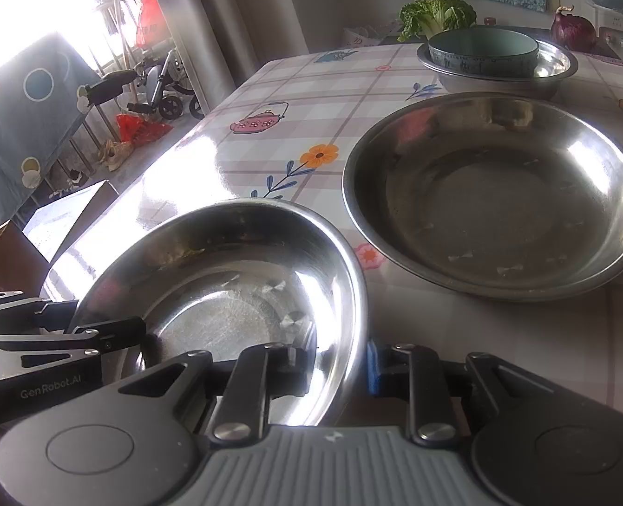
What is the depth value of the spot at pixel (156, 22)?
60 in
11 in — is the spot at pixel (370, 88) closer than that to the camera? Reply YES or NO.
NO
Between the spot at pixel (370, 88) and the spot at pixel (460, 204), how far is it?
9 in
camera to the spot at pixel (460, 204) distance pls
8 in
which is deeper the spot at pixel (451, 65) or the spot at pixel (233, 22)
the spot at pixel (233, 22)
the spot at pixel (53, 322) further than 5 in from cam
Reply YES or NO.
YES
